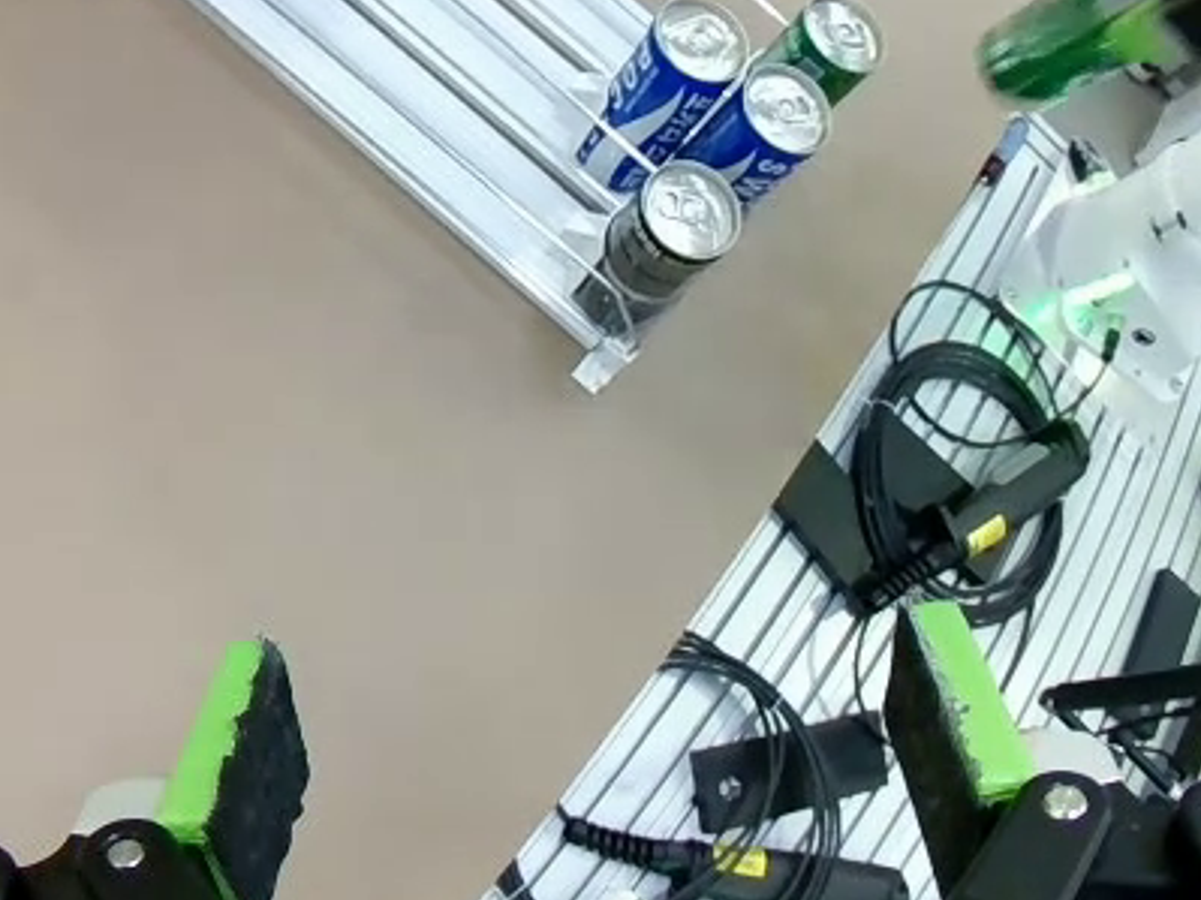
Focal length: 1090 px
(1) Quick one: is the Pepsi can near (690, 55) under 1.5 inches wide?
Solution: no
(2) Say the depth of the Pepsi can near (690, 55). I need it in inches. Leave out the unit.
Solution: 20.8
